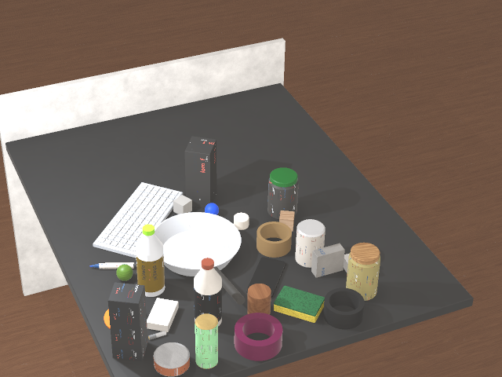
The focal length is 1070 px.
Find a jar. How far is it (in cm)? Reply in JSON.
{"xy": [282, 192], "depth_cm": 291.8}
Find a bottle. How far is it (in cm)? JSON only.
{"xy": [150, 262], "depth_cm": 265.2}
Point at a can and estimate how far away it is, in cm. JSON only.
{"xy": [171, 359], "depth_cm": 249.5}
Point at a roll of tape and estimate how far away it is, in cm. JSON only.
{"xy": [258, 346], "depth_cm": 251.6}
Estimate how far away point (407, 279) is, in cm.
279.0
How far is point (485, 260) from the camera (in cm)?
382.6
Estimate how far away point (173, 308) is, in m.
2.654
